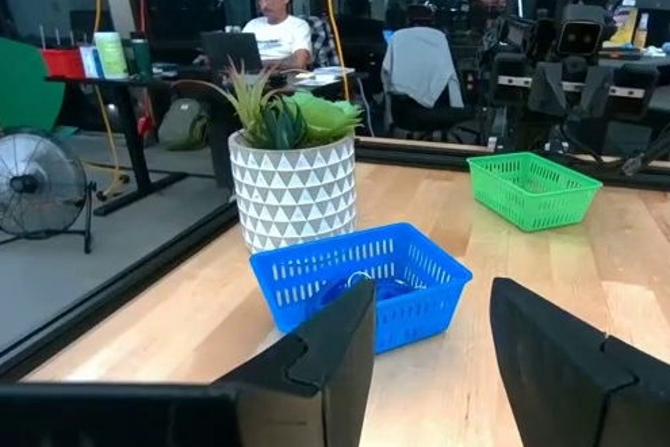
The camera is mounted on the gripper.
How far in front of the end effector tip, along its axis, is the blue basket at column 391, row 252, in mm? 297 millimetres in the pointing direction.
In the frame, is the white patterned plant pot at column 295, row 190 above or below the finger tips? The white patterned plant pot at column 295, row 190 appears above the finger tips in the frame.
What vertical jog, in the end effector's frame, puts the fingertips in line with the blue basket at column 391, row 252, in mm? Move 119 millimetres down.
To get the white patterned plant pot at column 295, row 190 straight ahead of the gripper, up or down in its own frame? Go down.
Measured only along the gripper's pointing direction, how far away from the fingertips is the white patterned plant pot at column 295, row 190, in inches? Around 12.5 inches forward.
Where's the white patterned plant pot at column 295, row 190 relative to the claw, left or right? Easy: left.
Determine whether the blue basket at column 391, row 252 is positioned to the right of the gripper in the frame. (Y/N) N
